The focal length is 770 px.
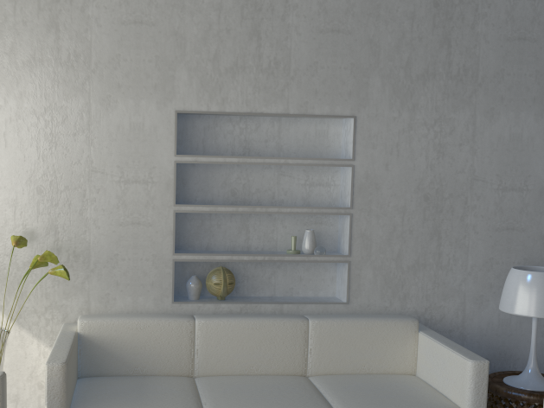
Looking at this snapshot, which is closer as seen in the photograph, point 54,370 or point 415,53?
point 54,370

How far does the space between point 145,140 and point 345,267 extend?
1.25m

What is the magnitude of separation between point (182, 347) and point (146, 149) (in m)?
1.01

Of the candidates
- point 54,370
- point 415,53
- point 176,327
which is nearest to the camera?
point 54,370

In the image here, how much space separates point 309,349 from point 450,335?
0.86 m

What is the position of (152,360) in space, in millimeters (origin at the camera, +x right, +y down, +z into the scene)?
(-580, 763, 3668)

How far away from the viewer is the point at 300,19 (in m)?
3.96

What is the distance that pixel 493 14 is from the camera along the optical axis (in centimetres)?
414

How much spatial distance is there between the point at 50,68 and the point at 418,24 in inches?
74.1

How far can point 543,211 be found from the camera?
4.25m

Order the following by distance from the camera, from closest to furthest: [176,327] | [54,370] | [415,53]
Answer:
[54,370] < [176,327] < [415,53]

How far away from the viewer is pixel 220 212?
3.93 metres

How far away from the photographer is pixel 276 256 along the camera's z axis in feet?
13.1

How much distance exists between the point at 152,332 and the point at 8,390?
2.76ft

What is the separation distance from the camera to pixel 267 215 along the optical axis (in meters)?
4.20

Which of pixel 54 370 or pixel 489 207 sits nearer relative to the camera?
pixel 54 370

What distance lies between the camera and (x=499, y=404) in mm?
3814

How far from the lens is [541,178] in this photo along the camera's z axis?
13.9 feet

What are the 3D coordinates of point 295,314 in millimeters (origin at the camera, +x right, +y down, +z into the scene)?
(122, 581, 4031)

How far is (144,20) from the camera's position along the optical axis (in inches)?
150

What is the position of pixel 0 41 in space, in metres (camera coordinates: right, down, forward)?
(-1.32, -0.79, 3.70)

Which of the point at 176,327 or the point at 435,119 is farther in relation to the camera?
the point at 435,119

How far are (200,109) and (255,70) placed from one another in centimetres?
34
